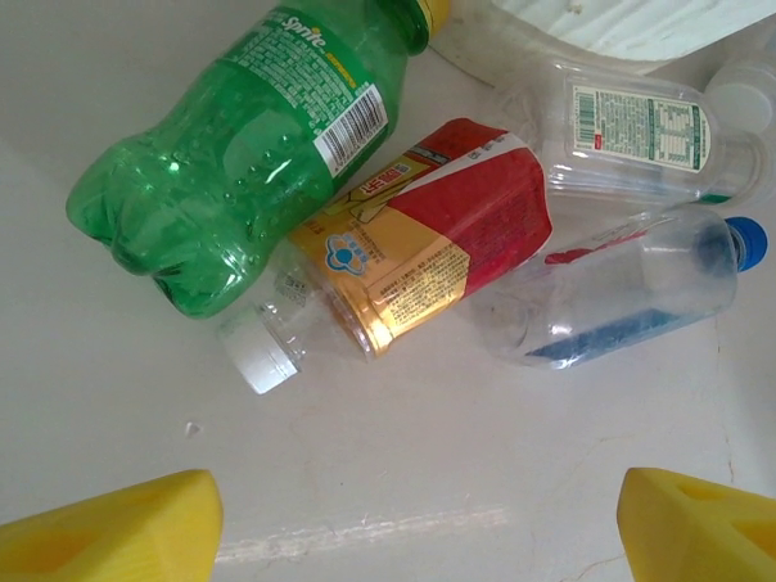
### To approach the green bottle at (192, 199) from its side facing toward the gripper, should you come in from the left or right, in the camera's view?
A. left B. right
B

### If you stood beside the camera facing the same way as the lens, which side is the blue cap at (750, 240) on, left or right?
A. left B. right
B

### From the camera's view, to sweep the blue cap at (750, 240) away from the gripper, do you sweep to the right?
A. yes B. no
A

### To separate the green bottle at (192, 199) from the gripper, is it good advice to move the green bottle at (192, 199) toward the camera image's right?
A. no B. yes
A

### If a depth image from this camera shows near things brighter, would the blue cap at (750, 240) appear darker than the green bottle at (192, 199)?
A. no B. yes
B

